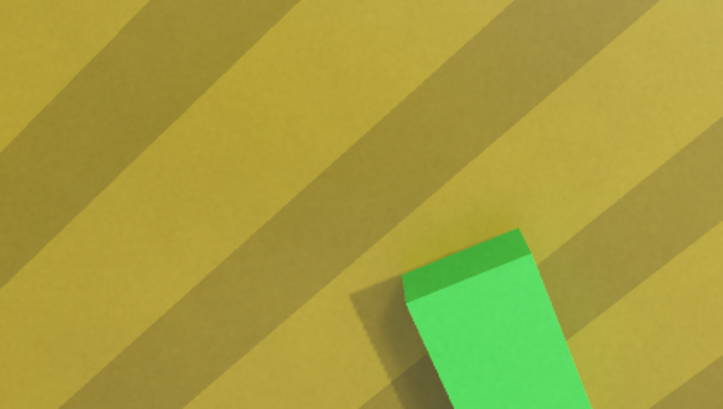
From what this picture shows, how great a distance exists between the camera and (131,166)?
0.225m

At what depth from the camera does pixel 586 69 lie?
220 mm

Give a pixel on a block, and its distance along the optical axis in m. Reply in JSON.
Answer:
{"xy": [507, 370], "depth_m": 0.226}

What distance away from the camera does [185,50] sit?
0.712 feet

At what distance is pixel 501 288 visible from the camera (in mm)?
219
